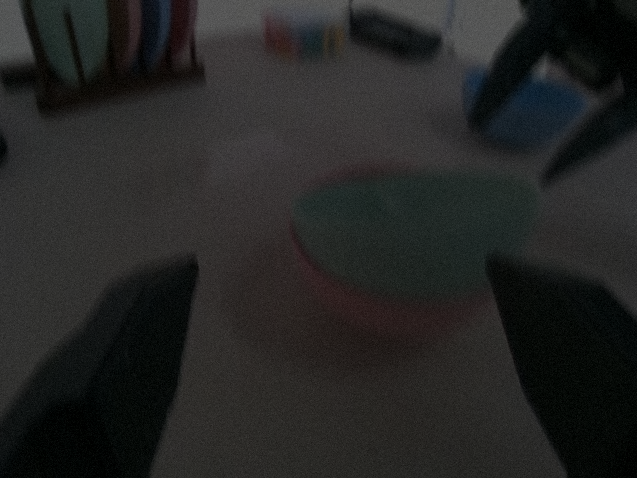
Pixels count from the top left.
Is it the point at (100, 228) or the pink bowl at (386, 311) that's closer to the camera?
pink bowl at (386, 311)
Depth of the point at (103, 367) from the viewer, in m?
0.059
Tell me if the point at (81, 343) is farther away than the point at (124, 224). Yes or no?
no
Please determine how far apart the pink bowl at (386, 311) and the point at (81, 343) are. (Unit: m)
0.163
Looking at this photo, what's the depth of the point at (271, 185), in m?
0.379
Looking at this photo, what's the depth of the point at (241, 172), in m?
0.395
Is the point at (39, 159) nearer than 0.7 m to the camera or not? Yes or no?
yes
